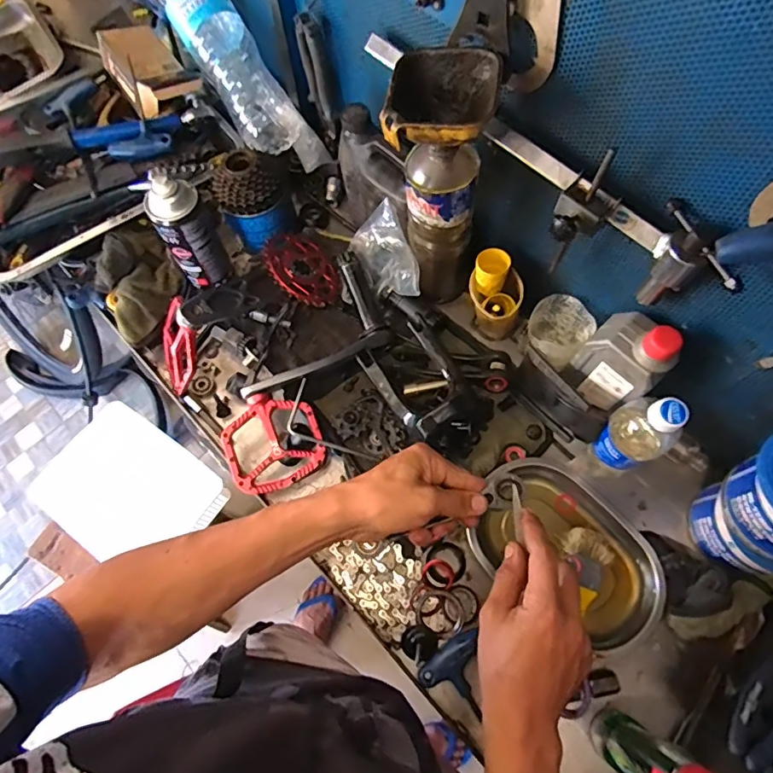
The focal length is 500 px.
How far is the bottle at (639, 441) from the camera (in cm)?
54.0
